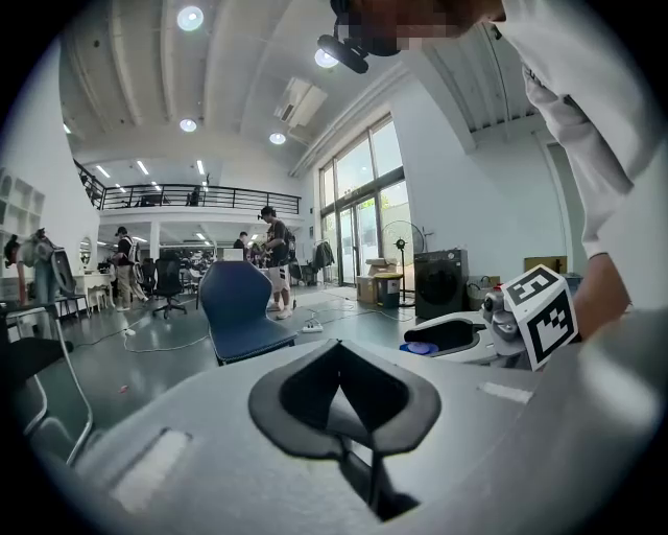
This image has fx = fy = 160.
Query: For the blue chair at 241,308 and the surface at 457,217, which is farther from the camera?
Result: surface at 457,217
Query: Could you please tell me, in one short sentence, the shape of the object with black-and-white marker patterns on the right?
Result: It is shaped like a cube.
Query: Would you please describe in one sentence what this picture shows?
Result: The picture shows a fisheye view of a bright, high-ceilinged indoor space with a dark gripper in the foreground, chairs and several people in the background, and a person on the right beside a device with a patterned marker.
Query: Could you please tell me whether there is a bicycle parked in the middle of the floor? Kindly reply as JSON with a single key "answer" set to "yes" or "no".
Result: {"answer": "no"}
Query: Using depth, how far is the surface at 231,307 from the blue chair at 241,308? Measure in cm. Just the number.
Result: 7
